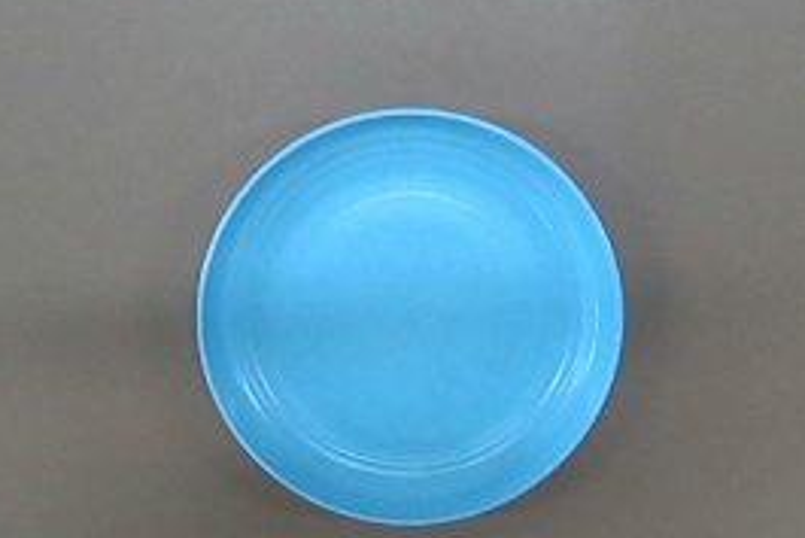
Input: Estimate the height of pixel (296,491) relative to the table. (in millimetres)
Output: about 24mm
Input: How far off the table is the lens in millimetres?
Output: about 562mm
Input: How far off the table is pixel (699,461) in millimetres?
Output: about 0mm
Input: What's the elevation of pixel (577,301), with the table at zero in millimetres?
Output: about 16mm
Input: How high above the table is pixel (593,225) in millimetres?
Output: about 28mm
